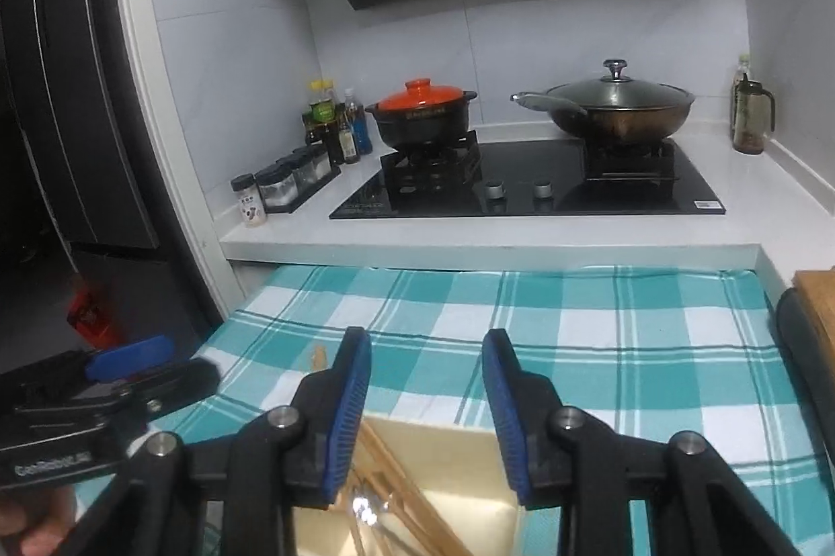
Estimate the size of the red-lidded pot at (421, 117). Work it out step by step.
Actual size ≈ 20.0 cm
Edges: (375, 118), (467, 107)
Apparent size = √((467 − 375)² + (118 − 107)²) = 93 px
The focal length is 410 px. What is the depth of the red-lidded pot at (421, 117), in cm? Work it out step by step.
Depth = focal length × actual size / apparent size = 410 × 20.0 / 93 = 88.2 cm
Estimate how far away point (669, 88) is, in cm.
68.1
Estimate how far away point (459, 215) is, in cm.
73.2
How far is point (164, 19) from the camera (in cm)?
64.2
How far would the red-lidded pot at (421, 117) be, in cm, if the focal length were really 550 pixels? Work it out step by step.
Depth = focal length × actual size / apparent size = 550 × 20.0 / 93 = 118.3 cm
